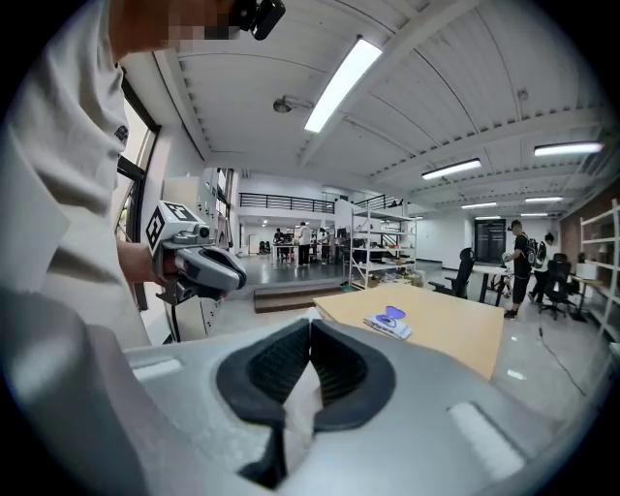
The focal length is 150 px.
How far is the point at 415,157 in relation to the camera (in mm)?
2329

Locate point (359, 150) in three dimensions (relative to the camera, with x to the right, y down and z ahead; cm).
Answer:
(97.5, -187.6, 248.5)

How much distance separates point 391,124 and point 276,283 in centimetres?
357.7

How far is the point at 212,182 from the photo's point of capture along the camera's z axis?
298.3 centimetres

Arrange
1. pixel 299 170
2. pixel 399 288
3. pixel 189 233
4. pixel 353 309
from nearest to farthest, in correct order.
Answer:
pixel 189 233 → pixel 353 309 → pixel 399 288 → pixel 299 170

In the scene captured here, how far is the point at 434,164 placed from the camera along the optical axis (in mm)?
2346

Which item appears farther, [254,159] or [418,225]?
[418,225]

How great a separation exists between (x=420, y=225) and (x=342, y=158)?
18.211 feet

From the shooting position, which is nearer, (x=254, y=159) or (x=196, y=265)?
(x=196, y=265)

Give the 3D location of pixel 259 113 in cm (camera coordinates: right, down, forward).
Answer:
(-72.2, -187.2, 157.7)

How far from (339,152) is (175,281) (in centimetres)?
322.5

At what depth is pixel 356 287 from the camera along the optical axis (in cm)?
346.9

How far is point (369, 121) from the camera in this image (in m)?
1.66

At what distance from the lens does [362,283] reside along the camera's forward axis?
3.35m

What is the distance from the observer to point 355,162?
2.96m

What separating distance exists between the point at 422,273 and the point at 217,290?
468.7cm

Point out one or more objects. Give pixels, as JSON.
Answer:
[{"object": "white wet wipe", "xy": [302, 401]}]

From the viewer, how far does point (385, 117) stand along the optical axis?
1.54 metres
